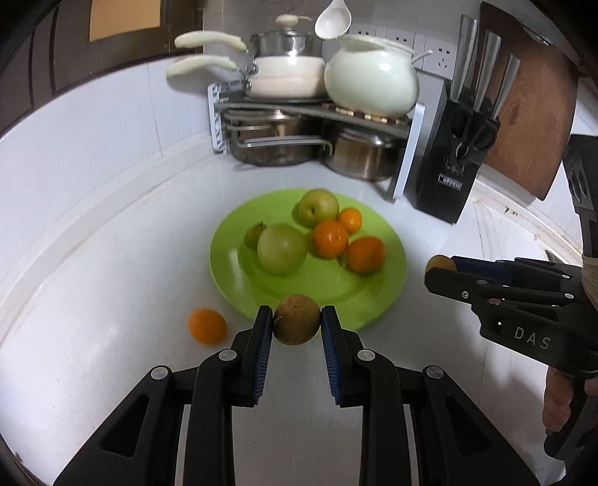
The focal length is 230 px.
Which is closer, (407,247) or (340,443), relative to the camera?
(340,443)

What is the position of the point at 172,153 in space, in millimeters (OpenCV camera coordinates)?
(-248, -199, 379)

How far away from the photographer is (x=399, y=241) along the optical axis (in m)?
0.259

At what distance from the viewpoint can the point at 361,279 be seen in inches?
9.22

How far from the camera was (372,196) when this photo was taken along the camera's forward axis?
0.368 m

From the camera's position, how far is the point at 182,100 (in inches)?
13.47

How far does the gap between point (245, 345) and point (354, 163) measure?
0.375m

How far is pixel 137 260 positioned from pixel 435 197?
45.0 cm

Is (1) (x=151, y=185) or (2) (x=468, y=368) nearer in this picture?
(2) (x=468, y=368)

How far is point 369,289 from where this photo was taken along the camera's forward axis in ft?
0.718

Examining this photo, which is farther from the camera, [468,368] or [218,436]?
[468,368]

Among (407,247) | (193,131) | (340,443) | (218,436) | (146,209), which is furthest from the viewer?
(193,131)

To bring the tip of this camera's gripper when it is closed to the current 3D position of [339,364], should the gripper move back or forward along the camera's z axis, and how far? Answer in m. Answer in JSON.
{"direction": "back", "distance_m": 0.055}

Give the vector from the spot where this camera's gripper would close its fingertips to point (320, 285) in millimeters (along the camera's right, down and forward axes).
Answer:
(25, -3, 100)

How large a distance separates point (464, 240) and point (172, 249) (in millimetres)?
436

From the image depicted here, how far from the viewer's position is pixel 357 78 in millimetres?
243

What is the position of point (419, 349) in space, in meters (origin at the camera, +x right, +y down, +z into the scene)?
(0.119, 0.092, 0.185)

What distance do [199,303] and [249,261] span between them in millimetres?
70

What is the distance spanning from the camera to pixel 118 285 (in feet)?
0.718

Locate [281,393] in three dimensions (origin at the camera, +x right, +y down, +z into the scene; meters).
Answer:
(-0.011, 0.112, 0.160)

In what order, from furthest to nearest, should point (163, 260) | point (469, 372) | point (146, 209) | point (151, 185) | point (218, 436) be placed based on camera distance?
point (151, 185), point (146, 209), point (163, 260), point (469, 372), point (218, 436)

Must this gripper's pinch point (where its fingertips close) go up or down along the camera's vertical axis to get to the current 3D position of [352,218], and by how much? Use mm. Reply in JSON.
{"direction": "up", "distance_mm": 77}

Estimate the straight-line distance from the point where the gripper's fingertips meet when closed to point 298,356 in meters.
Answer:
0.075

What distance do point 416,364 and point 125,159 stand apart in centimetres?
51.1

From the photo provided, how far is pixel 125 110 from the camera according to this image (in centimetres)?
25.1

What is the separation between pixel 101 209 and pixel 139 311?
23.0 cm

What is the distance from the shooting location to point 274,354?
184 mm
